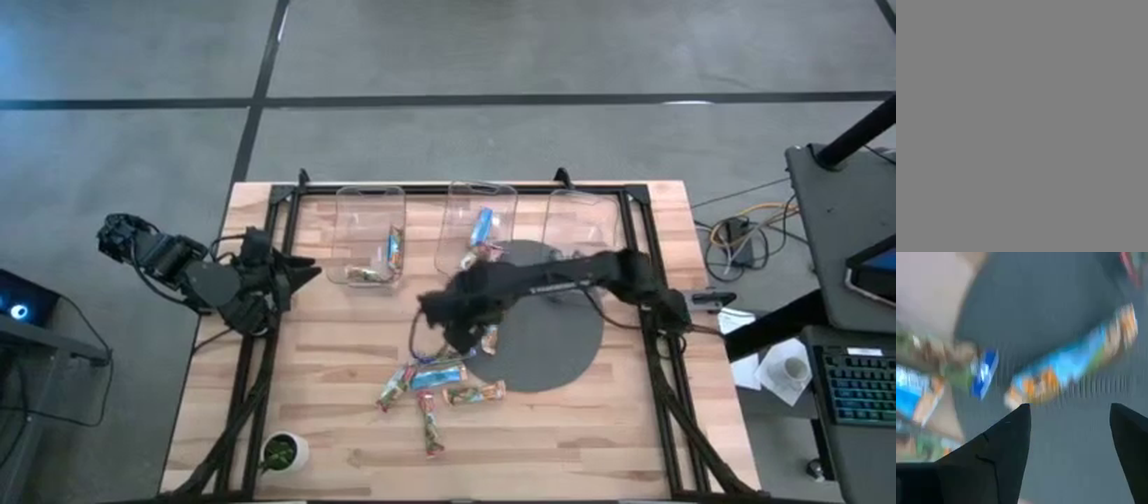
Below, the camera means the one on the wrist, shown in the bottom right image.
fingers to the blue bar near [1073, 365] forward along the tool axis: 92 millimeters.
